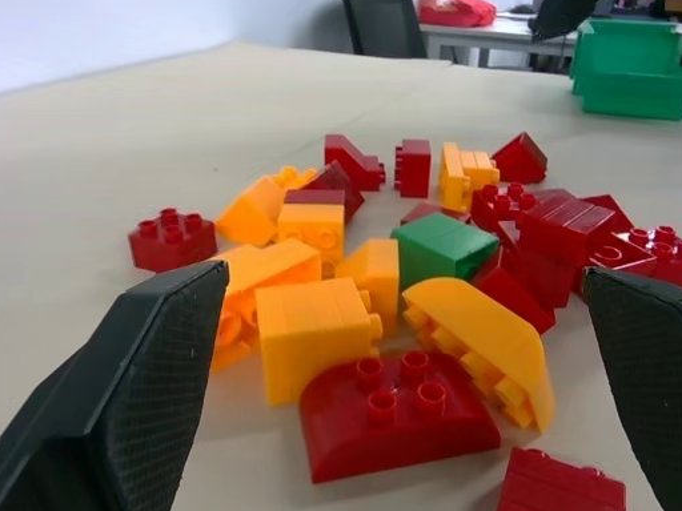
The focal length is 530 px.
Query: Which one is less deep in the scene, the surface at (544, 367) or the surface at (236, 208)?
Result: The surface at (544, 367).
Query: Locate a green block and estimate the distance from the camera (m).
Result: (444, 249), 0.210 m
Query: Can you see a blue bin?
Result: No.
